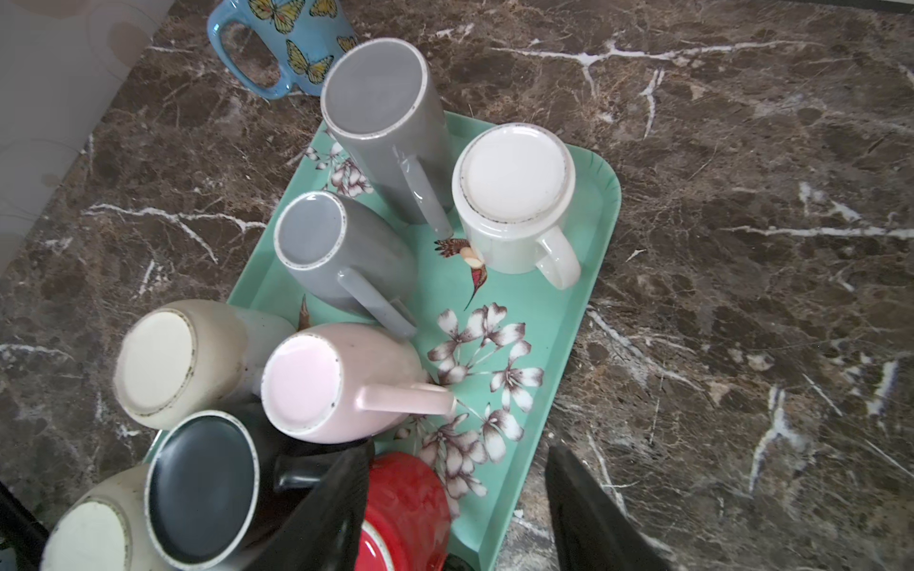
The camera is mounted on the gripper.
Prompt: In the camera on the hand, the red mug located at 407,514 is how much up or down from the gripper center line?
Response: According to the wrist camera, the red mug located at 407,514 sits relative to the claw's center line at 4.5in down.

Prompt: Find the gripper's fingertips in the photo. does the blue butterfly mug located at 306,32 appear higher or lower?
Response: In the photo, the blue butterfly mug located at 306,32 appears higher than the gripper's fingertips.

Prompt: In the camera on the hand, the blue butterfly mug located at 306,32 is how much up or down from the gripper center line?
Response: According to the wrist camera, the blue butterfly mug located at 306,32 sits relative to the claw's center line at 6.0in up.

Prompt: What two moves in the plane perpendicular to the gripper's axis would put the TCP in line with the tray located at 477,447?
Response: To center the tray located at 477,447 on the tool axis, the gripper moves 0.6in right and 5.2in down.

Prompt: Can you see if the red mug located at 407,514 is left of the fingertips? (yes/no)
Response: yes

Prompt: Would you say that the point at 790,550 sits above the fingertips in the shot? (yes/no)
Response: No.

